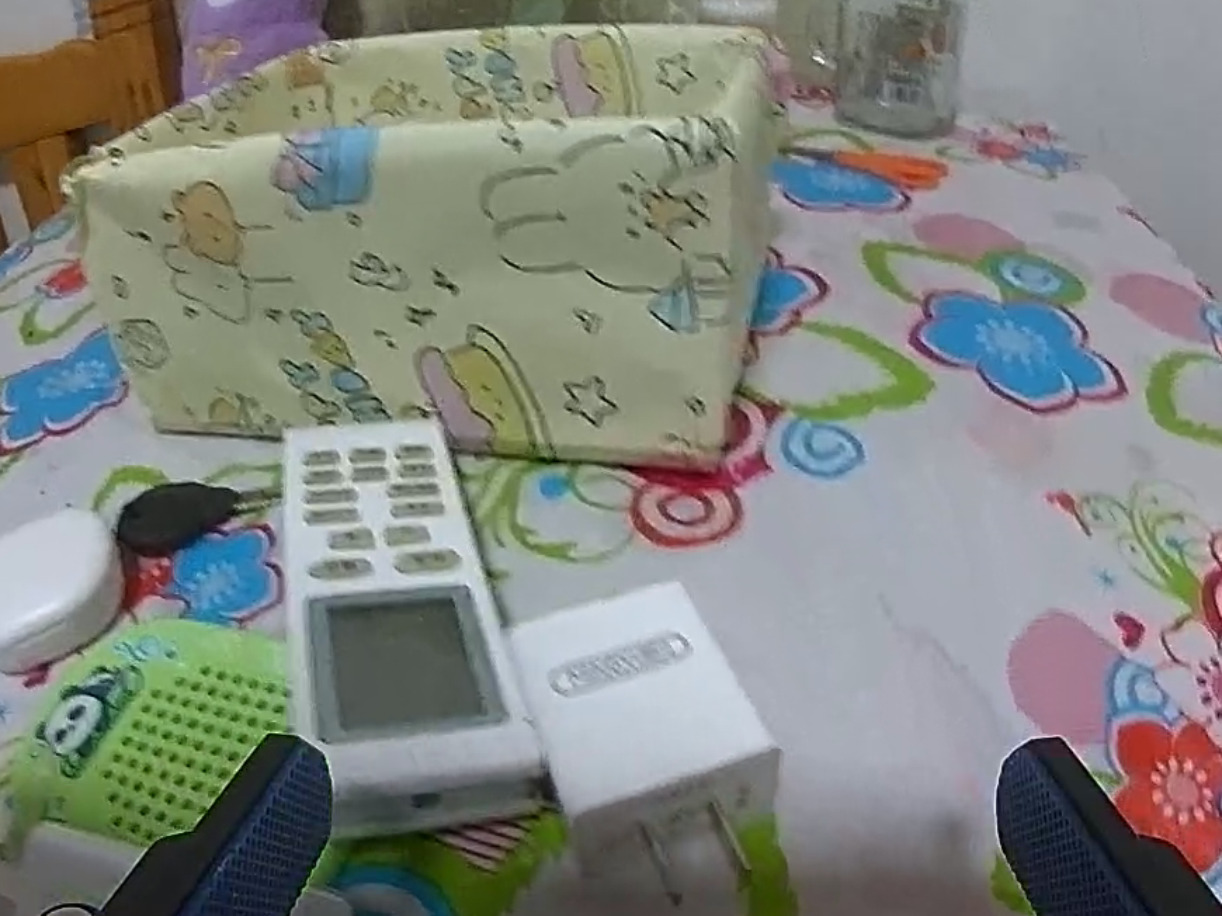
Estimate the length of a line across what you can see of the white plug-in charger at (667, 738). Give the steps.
Physical span ≈ 3.8 cm
Edge pixels: (553, 775), (755, 711)
Span in the image = sqrt((755 - 553)^2 + (775 - 711)^2) = 212 px
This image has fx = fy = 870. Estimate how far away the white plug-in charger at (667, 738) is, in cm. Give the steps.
Distance from the camera = focal length * physical span / span in the image = 870 * 3.8 / 212 = 15.6 cm
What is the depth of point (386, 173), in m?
0.191
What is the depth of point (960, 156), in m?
0.474
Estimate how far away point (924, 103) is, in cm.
48.0
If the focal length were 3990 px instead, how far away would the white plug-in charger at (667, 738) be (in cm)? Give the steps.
Distance from the camera = focal length * physical span / span in the image = 3990 * 3.8 / 212 = 71.5 cm
